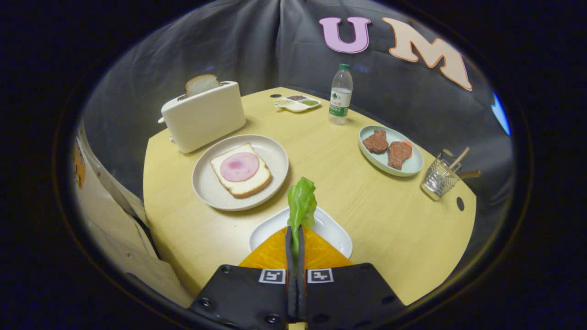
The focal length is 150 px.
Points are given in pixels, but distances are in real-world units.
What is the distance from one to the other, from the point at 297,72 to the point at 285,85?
146 millimetres

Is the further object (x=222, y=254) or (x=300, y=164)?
(x=300, y=164)

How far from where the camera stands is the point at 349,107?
0.637 meters

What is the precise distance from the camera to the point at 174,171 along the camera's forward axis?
0.986 ft

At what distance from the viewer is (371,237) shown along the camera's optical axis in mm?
221

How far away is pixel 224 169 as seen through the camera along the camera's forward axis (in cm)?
27.8

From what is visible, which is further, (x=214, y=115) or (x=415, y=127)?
(x=415, y=127)

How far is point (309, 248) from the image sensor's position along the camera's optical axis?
0.098m

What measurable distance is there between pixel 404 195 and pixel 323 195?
0.639 ft

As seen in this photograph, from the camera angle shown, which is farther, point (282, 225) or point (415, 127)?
point (415, 127)

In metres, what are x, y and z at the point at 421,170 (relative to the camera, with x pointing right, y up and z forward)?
(0.352, 0.001, 0.320)

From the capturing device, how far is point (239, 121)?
1.273ft

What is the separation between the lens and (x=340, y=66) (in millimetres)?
302

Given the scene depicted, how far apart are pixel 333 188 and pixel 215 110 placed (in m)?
0.348

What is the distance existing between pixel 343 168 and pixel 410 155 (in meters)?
0.221

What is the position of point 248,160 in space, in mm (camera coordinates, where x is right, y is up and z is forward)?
(-100, 24, 296)

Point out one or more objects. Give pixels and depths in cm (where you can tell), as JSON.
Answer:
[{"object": "pink ham round", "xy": [239, 166], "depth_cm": 28.5}, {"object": "pale green oval plate", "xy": [410, 167], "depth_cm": 31.6}, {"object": "white tray", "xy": [332, 231], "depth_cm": 22.8}, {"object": "water bottle", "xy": [340, 94]}, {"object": "round plate", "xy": [208, 181], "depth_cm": 27.4}, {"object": "white toaster", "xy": [204, 117], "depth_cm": 29.6}]

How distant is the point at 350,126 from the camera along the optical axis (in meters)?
0.448
